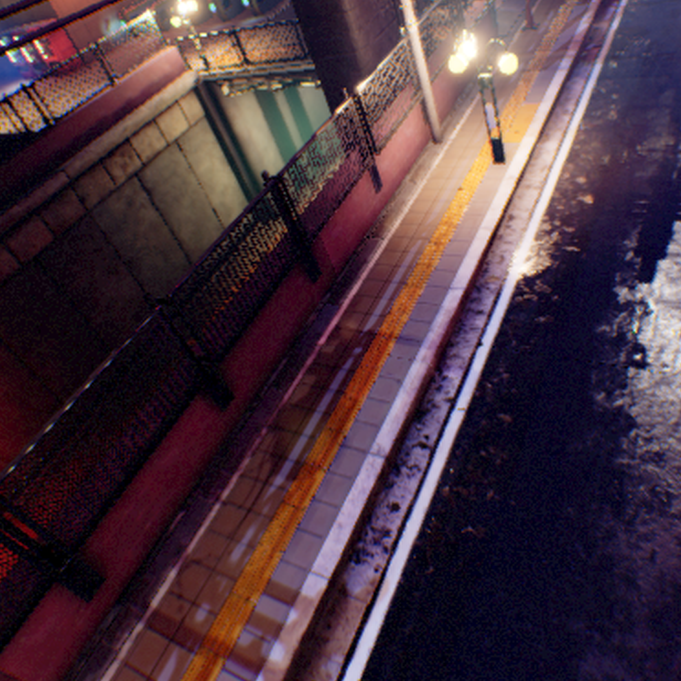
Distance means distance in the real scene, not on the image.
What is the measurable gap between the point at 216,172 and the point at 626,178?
15.4 m

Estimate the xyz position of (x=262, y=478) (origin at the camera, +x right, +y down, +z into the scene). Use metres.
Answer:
(-0.88, 1.56, 7.16)

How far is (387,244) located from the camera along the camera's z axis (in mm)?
9482

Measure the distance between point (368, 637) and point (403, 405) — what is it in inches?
96.4

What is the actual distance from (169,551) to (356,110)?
6459 millimetres

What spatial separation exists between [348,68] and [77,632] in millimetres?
10747

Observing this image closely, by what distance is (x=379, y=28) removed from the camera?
39.1 feet

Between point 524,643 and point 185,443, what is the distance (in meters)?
4.08

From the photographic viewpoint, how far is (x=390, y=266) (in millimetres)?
9069

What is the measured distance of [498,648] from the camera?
17.6ft

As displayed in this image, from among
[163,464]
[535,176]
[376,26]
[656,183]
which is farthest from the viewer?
[376,26]

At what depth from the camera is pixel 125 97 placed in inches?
690

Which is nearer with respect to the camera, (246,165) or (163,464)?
(163,464)

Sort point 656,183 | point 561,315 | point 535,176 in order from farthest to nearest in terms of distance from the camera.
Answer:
1. point 535,176
2. point 656,183
3. point 561,315

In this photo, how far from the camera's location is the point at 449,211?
31.3ft

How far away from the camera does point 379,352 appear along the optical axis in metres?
7.89

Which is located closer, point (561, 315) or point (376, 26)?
point (561, 315)

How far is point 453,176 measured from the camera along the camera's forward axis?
10.2 m

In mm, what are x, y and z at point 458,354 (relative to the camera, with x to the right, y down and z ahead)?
(1572, 142, 7696)

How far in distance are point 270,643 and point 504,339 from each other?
14.2ft

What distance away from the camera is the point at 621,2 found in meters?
13.7

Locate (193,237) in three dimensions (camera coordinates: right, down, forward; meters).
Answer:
(-5.09, -3.72, 20.50)

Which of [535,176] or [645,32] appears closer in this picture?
[535,176]
